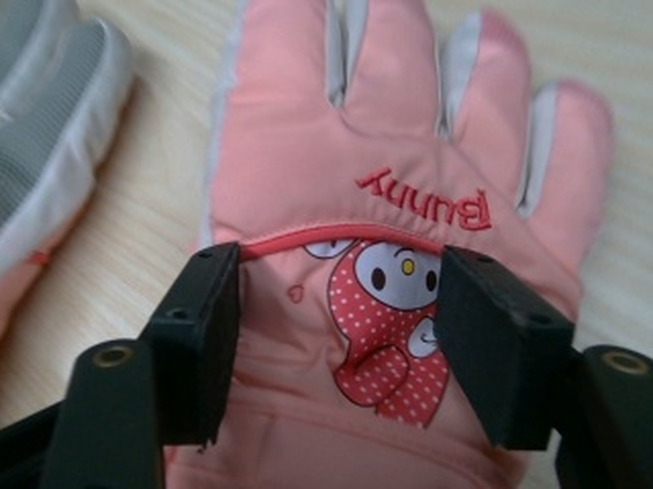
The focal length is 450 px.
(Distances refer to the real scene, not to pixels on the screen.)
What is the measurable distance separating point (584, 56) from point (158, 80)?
157 millimetres

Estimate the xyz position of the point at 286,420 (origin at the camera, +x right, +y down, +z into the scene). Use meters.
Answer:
(-0.009, 0.037, 0.094)

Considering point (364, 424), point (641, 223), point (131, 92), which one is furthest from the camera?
point (131, 92)

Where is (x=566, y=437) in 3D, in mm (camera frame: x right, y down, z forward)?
(37, 30, 71)

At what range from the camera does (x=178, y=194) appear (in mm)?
155

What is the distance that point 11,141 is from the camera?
0.459 feet

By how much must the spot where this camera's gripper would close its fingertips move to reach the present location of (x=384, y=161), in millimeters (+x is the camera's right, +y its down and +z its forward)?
(14, -28, 6)

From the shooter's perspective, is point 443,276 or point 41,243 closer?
point 443,276

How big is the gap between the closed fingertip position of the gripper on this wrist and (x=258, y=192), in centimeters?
2.7

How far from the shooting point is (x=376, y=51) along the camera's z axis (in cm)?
13.3

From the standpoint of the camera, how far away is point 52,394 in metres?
0.135

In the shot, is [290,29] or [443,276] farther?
[290,29]

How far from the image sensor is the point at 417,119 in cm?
12.8

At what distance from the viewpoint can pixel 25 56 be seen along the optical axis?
0.151 meters

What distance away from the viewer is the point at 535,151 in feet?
0.420

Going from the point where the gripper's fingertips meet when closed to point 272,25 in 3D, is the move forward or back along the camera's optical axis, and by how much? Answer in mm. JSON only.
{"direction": "forward", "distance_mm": 24}

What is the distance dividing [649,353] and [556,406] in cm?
7.4

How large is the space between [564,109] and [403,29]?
0.172ft

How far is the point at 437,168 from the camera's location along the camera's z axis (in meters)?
0.120

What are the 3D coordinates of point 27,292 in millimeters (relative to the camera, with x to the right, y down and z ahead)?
(-105, 17, 147)

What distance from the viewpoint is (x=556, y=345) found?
0.070 metres

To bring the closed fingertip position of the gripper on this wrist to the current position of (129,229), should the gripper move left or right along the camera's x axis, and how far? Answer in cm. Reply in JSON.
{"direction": "left", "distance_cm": 7.0}

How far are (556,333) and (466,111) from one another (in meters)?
0.080

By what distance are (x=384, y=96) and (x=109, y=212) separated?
0.340ft

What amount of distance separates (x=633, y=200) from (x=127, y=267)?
16.3cm

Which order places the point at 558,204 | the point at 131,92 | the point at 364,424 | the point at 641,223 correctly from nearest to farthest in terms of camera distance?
the point at 364,424, the point at 558,204, the point at 641,223, the point at 131,92

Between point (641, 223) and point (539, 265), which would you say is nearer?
point (539, 265)
